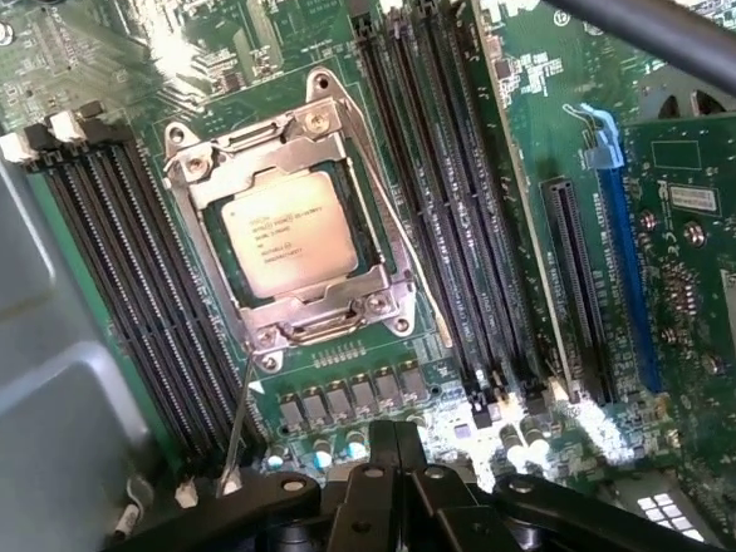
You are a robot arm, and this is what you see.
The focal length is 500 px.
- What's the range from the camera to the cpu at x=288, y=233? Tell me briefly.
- Maybe 179 mm.
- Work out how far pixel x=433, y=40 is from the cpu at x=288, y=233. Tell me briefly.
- About 82 mm.
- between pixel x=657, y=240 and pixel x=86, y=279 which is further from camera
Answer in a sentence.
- My answer is pixel x=86, y=279.
